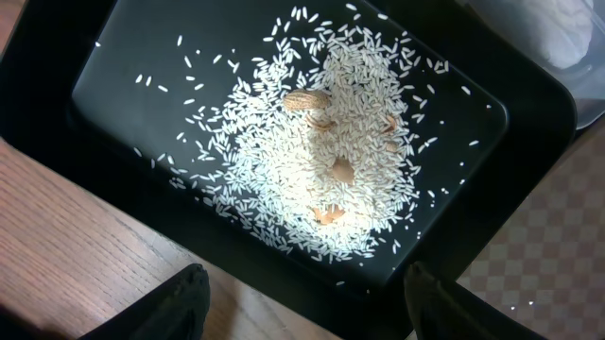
1. How far would I have to move to get from pixel 257,17 to the black tray at 57,104 in a straight line?
13.8 cm
2. How far is the black tray at 57,104 from me, looking through this camera?
19.2 cm
3. is pixel 257,17 behind pixel 306,249 depth-wise
Answer yes or no.
no
4. What's the distance to pixel 204,98 from the camera position?
19.5 cm
5. Say how far pixel 260,137 is from pixel 204,98.
4.3 cm
6. How much extra depth does pixel 542,267 have over pixel 581,114?
3.0 cm
7. From where this photo was taken, how far away is pixel 260,137?
20.0 cm
8. what depth is pixel 221,111 at
19.7 cm
